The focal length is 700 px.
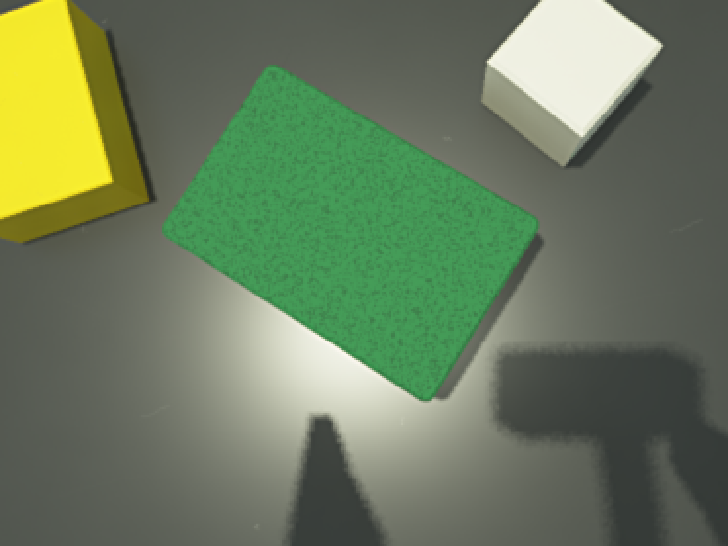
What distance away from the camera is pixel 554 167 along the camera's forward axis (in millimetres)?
239

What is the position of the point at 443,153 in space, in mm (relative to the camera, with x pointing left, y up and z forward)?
(-28, 42, 244)

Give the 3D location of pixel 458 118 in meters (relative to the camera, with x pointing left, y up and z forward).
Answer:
(-0.034, 0.055, 0.245)

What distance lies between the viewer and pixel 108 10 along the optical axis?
0.265 metres

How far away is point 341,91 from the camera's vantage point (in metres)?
0.251

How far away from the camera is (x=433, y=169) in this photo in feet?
0.693

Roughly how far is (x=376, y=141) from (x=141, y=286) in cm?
10.2

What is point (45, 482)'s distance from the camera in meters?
0.247

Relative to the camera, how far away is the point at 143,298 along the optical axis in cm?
25.0

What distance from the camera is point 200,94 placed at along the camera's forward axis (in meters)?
0.257

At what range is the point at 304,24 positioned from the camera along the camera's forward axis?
10.06 inches

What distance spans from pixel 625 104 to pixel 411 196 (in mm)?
88
